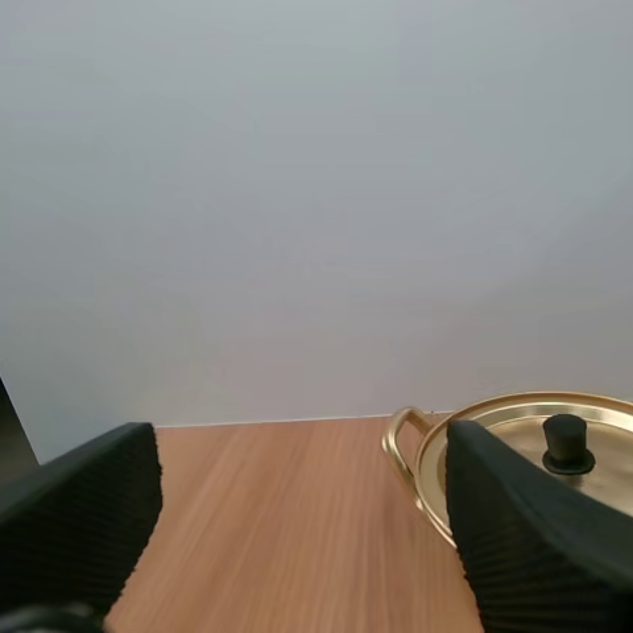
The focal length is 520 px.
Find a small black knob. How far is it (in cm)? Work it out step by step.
Pixel: (567, 455)
Endpoints: (569, 414), (569, 474)
Size in the image = 474 - 414 = 60 px
True size ≈ 3.1 cm
Distance from the camera = focal length · true size / size in the image = 520 · 3.1 / 60 = 26.9 cm
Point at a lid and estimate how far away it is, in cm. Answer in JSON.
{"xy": [624, 454], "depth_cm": 28.7}
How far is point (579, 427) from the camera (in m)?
0.27
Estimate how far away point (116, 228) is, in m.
0.47
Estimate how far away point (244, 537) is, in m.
0.37
